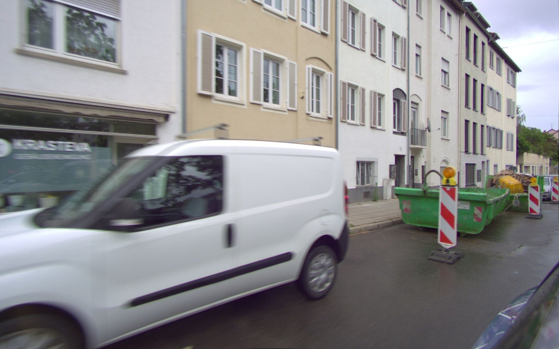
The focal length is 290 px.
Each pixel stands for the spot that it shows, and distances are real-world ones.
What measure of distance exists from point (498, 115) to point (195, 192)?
32.7 metres

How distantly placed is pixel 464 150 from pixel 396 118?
8661 millimetres

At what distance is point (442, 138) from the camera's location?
60.1 ft

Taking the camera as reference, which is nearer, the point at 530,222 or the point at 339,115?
the point at 530,222

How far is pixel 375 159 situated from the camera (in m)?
13.7

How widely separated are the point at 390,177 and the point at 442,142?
641 centimetres

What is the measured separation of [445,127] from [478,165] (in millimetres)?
6240

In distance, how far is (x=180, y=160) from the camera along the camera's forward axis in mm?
2574

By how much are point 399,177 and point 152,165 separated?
15.5 metres

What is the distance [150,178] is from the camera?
2256 millimetres

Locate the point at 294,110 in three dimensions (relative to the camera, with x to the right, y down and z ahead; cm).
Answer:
(68, -207, 1029)

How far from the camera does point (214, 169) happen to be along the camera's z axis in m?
2.84

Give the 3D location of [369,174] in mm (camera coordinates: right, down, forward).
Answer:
(4454, 169, 13741)

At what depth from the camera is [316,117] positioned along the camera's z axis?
11059mm

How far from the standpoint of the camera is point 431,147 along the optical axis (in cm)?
1747

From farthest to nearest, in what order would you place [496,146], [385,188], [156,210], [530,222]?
[496,146] > [385,188] > [530,222] > [156,210]

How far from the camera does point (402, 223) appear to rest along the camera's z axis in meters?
8.86

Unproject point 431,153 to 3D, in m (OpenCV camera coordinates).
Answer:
(9.45, -1.04, 17.47)

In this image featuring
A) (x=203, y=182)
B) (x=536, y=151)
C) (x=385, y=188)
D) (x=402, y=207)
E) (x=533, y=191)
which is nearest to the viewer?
(x=203, y=182)

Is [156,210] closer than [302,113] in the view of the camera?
Yes

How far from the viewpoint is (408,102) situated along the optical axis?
51.8 feet

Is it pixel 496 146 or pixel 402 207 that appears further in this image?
pixel 496 146

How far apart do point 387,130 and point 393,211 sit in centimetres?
536
